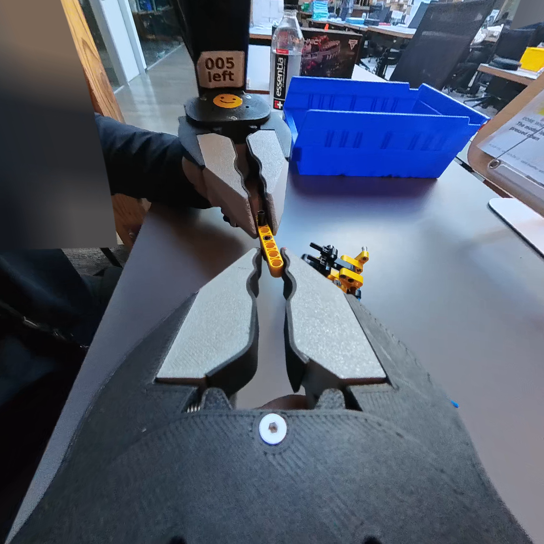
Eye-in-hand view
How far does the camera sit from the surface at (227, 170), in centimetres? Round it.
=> It's 16 centimetres away.
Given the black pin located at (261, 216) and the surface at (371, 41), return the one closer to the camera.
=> The black pin located at (261, 216) sits closer.
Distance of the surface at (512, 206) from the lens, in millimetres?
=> Somewhere near 373 millimetres.
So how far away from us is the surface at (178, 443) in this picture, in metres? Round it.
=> 0.05 metres or so.
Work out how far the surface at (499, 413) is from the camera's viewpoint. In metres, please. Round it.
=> That's 0.18 metres.
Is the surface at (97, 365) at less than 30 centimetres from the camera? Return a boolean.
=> true
